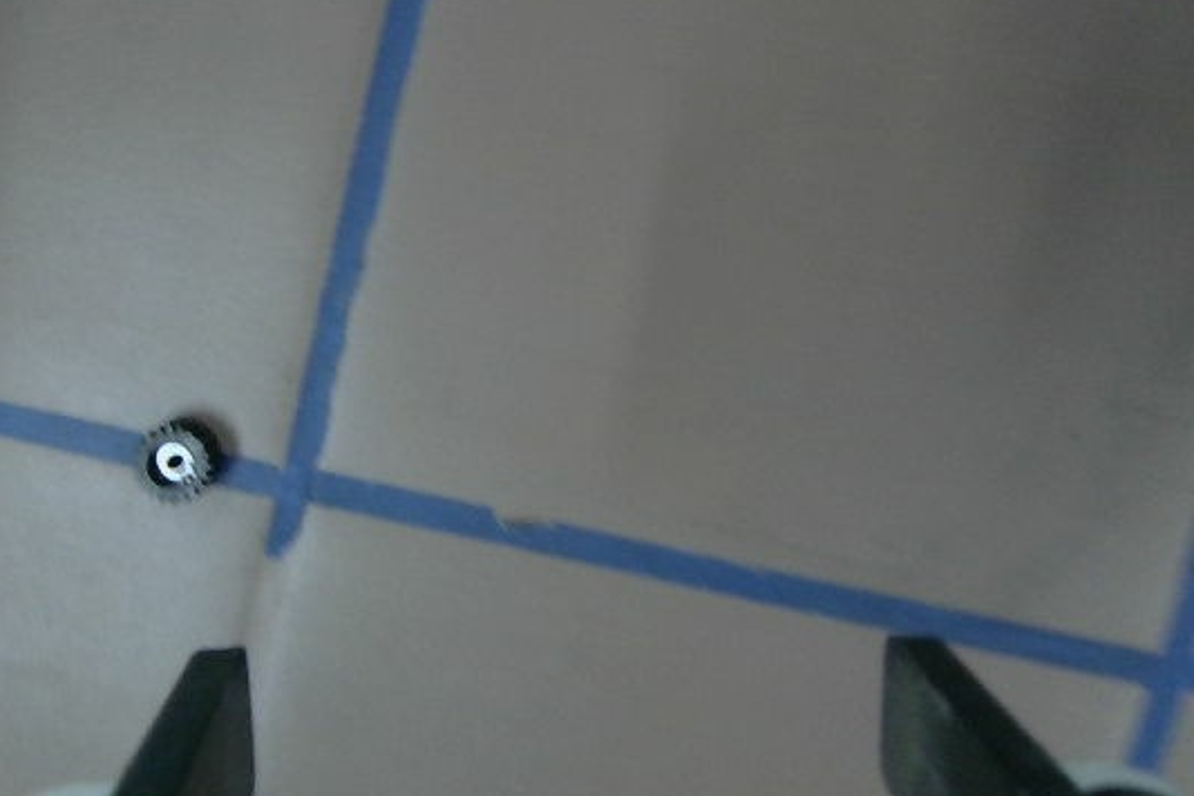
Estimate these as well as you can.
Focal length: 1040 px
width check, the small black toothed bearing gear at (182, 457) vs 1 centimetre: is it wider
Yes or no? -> yes
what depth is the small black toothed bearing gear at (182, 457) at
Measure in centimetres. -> 28.6
